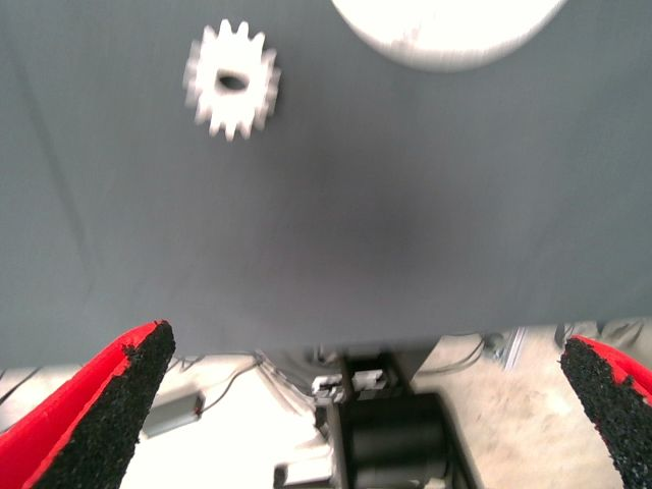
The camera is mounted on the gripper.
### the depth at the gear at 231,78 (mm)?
183 mm

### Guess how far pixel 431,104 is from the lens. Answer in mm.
213 mm

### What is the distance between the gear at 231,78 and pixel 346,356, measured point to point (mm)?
680 mm

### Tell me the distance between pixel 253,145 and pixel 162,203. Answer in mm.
62 mm

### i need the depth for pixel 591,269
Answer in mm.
273 mm

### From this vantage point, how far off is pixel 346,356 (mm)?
792 mm

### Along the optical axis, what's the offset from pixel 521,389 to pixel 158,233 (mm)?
-1230 mm

